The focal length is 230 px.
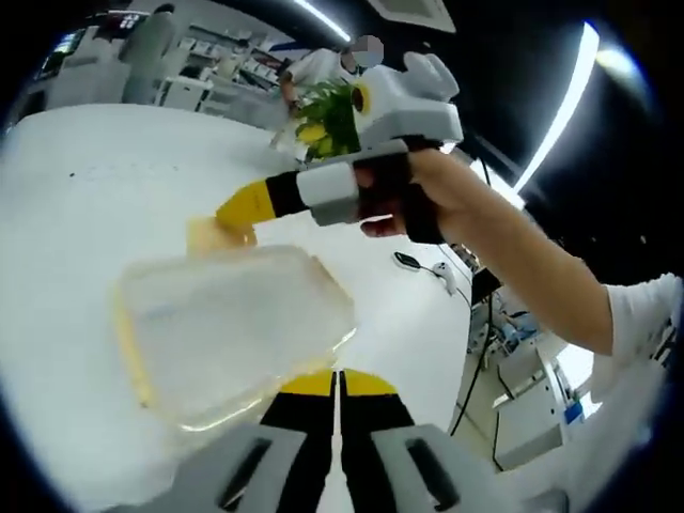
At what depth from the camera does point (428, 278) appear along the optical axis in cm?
64.3

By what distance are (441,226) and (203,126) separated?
76.3 centimetres

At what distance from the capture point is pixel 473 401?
5.537 ft

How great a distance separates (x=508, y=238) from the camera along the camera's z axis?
0.115 m

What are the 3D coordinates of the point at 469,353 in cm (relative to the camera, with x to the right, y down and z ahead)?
(167.1, 111.0, 234.6)

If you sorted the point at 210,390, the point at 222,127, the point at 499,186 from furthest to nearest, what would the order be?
1. the point at 499,186
2. the point at 222,127
3. the point at 210,390

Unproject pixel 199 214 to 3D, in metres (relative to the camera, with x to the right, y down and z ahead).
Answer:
(-0.194, -0.072, 0.267)

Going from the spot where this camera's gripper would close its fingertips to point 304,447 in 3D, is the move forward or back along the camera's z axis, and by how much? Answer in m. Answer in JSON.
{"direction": "back", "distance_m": 0.074}

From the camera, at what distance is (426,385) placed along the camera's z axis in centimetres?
28.8

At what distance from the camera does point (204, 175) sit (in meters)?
0.341

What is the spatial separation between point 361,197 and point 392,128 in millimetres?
49

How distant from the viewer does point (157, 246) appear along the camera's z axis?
0.622ft

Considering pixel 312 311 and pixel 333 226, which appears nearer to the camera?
pixel 312 311

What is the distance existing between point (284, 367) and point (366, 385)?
12.7 centimetres

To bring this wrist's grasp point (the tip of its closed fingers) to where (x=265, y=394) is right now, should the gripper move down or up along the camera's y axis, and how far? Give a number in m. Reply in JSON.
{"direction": "down", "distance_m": 0.059}

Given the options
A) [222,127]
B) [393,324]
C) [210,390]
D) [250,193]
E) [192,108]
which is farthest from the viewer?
[192,108]

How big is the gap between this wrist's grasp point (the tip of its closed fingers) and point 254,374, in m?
0.094

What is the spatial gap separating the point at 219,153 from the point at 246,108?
2349 mm

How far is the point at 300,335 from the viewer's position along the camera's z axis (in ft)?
0.769

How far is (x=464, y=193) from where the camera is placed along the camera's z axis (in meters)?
0.118

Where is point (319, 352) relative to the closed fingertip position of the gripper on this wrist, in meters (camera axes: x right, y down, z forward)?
(-0.018, 0.043, 0.107)

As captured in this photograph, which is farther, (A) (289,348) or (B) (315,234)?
(B) (315,234)

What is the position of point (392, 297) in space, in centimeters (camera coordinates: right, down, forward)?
(10.5, 6.1, 42.0)

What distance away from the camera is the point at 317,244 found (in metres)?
0.401

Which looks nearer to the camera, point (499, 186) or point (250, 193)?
point (250, 193)

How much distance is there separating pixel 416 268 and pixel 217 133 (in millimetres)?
747

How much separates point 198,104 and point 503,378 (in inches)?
208.21
